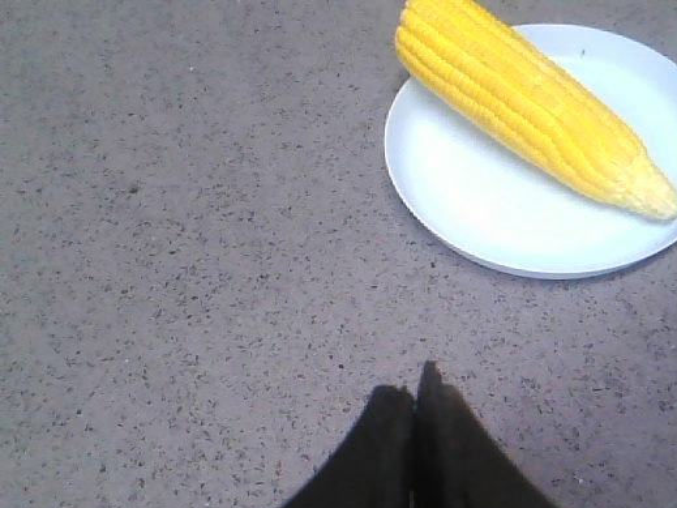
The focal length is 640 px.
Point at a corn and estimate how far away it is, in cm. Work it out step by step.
Location: (488, 72)
Endpoints: (511, 149), (568, 73)
Apparent span = √((568 − 511)² + (149 − 73)²) = 95 px
True span ≈ 4.7 cm
Distance from the camera = focal length × true span ÷ apparent span = 640 × 4.7 ÷ 95 = 31.7 cm
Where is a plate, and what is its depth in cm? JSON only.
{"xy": [493, 208], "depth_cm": 34.7}
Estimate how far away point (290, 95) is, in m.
0.41
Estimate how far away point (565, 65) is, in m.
0.40
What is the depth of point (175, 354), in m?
0.32
